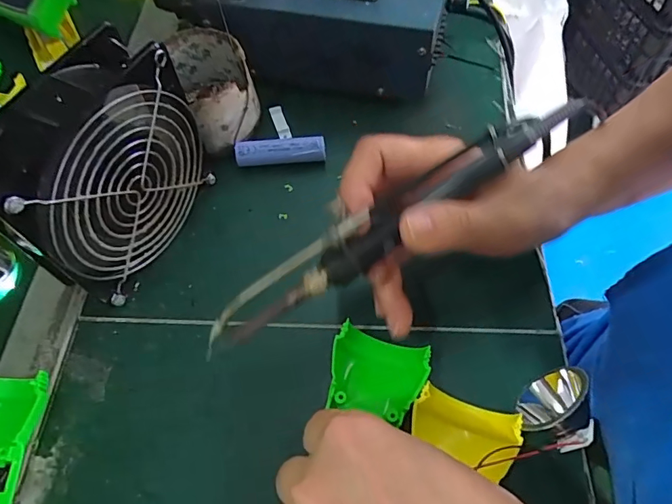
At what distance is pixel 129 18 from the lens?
0.630 metres

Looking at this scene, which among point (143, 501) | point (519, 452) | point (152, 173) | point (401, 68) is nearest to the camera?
point (519, 452)

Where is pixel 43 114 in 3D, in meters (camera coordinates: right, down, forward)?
(-0.140, -0.066, 0.224)

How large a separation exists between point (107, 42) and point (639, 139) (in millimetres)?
302

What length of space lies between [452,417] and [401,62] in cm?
24.4

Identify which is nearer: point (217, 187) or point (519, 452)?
point (519, 452)

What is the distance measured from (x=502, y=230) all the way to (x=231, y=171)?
207 millimetres

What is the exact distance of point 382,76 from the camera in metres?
0.356

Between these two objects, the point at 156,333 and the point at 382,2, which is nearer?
the point at 156,333

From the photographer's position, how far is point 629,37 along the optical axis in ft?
3.500

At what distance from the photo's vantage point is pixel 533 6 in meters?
0.692

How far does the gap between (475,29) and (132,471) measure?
16.93 inches

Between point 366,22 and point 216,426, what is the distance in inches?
10.91

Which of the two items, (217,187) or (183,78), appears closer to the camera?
(217,187)

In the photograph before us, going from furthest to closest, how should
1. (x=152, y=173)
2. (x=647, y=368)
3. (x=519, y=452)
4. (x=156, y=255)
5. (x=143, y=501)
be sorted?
1. (x=156, y=255)
2. (x=152, y=173)
3. (x=143, y=501)
4. (x=519, y=452)
5. (x=647, y=368)

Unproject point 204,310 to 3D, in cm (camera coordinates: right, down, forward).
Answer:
(-8.3, 3.7, 29.7)

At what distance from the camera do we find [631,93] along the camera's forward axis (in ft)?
3.599

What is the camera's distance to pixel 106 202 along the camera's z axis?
25.2 cm

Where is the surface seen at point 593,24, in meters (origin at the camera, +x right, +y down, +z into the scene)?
(0.604, -0.535, 1.105)

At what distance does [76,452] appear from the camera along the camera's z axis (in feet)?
0.850

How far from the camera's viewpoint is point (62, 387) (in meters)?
0.277

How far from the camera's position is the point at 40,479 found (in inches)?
9.98

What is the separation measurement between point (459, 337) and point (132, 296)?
20.9 cm
